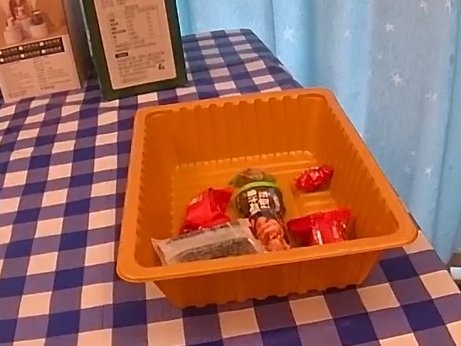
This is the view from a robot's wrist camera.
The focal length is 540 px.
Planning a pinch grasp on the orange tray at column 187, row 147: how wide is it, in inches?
8.6 in
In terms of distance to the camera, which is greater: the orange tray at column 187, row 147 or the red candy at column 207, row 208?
the orange tray
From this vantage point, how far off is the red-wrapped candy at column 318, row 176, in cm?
51.2 cm
